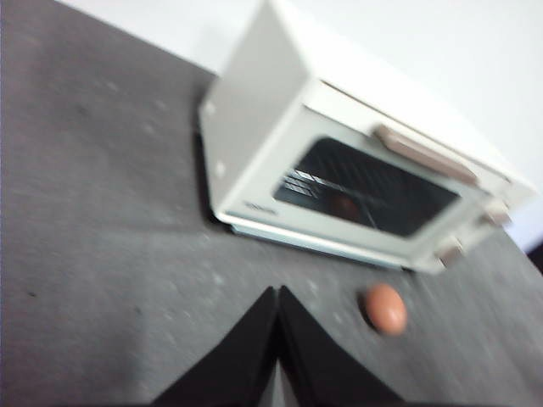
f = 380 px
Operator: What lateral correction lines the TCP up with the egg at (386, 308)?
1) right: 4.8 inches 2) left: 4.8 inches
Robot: 1)
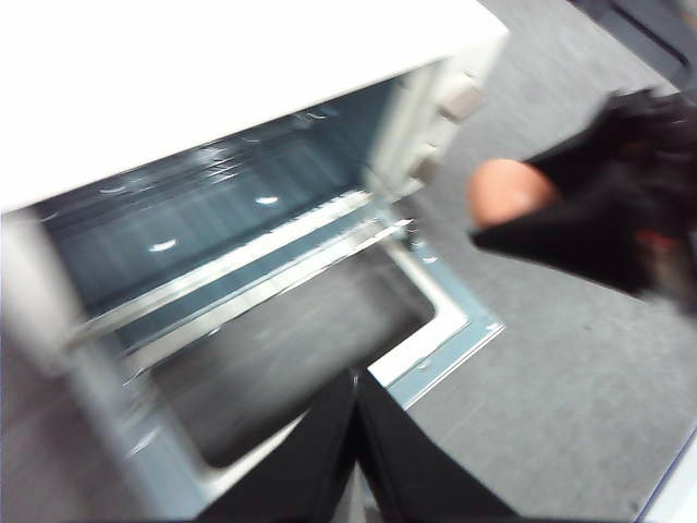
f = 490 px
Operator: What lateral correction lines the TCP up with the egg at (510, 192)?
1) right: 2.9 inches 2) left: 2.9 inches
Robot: 1)
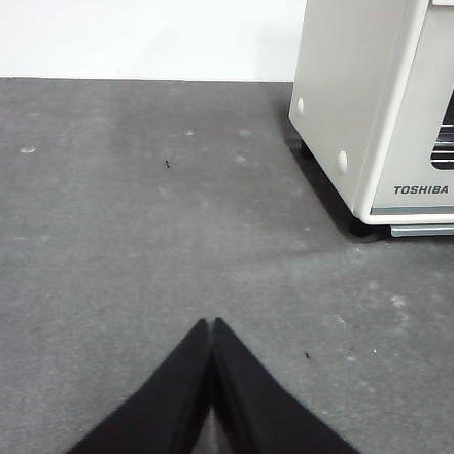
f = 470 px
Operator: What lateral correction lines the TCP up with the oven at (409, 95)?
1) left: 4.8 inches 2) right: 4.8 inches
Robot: 2)
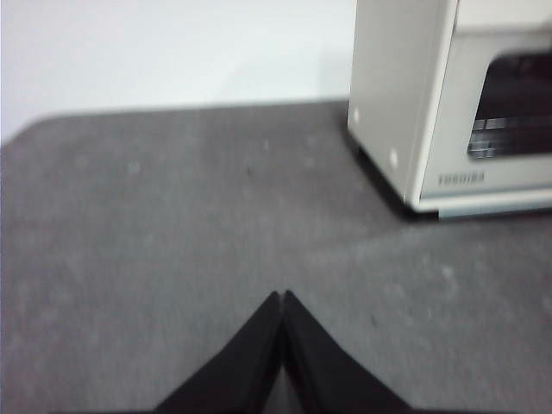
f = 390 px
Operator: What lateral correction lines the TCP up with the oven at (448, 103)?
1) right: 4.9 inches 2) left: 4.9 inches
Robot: 1)
